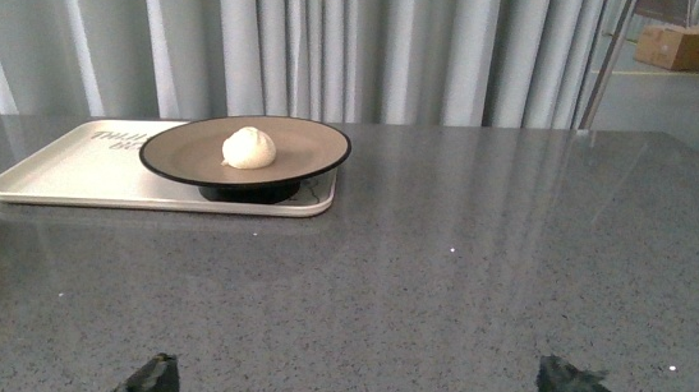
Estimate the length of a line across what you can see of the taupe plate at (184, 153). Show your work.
Physical span ~ 21.9 cm
Edge pixels: (139, 152), (349, 152)
Apparent span = 349 - 139 = 210 px
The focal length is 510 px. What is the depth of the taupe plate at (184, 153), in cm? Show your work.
Depth = focal length * physical span / apparent span = 510 * 21.9 / 210 = 53.2 cm
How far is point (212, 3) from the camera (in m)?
0.757
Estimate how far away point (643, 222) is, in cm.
50.5
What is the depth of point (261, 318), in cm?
37.3
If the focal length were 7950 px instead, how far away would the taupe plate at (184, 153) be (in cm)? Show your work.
Depth = focal length * physical span / apparent span = 7950 * 21.9 / 210 = 829.1 cm
